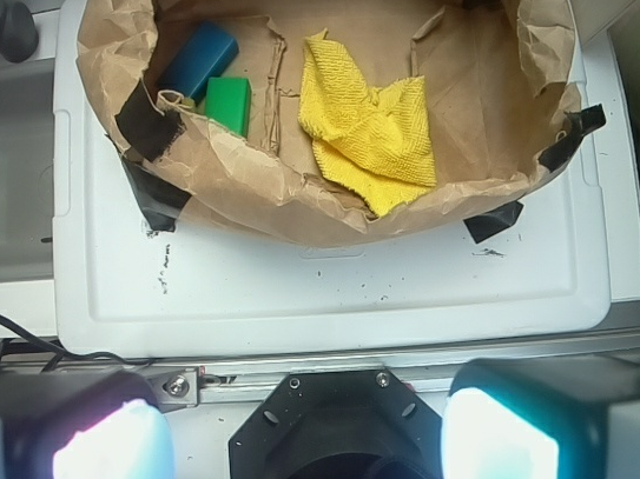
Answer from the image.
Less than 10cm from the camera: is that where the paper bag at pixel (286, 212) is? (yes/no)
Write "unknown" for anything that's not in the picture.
No
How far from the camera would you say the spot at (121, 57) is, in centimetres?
17.3cm
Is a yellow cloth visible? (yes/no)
Yes
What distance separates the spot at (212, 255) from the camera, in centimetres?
27.7cm
